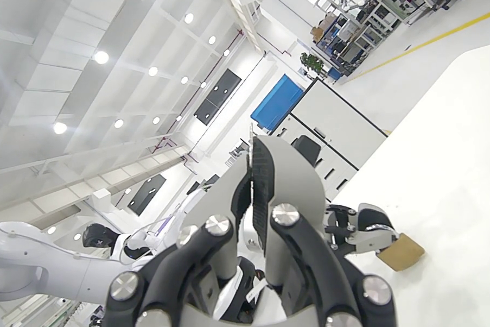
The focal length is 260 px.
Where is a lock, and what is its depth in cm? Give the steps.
Pixel: (400, 252)
Endpoints: (388, 265), (415, 242)
Span in pixels = √((415 − 388)² + (265 − 242)²) = 35 px
Real span ≈ 4.4 cm
Distance = focal length × real span / span in pixels = 260 × 4.4 / 35 = 32.7 cm
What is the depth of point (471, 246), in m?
0.263
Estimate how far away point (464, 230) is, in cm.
28.3
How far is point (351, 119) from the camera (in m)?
2.211
